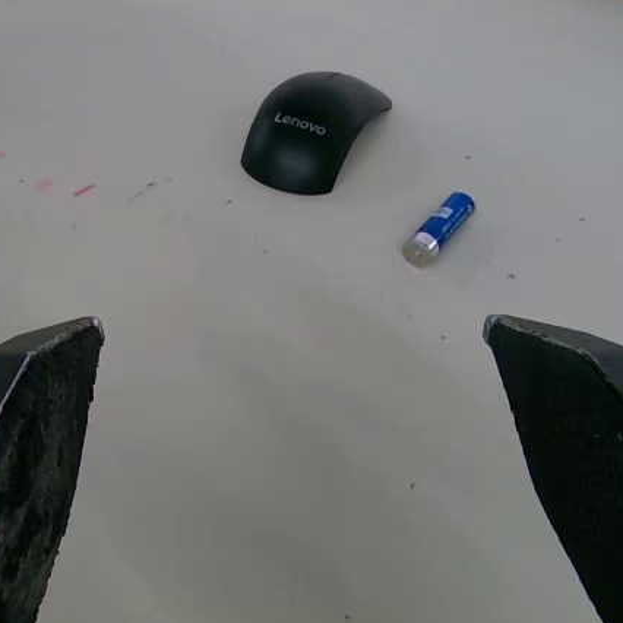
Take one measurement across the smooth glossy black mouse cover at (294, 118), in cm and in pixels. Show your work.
Actual span ~ 4.8 cm
Opposite edges: (266, 98), (345, 155)
Span in the image = sqrt((345 - 266)**2 + (155 - 98)**2) = 97 px
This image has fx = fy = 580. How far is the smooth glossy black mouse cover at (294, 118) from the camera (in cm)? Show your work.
Distance from the camera = focal length * actual span / span in the image = 580 * 4.8 / 97 = 28.7 cm
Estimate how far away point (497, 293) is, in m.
0.23
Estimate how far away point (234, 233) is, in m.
0.25
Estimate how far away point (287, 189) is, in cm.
27.2
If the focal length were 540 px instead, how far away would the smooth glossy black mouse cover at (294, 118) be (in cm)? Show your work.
Distance from the camera = focal length * actual span / span in the image = 540 * 4.8 / 97 = 26.7 cm
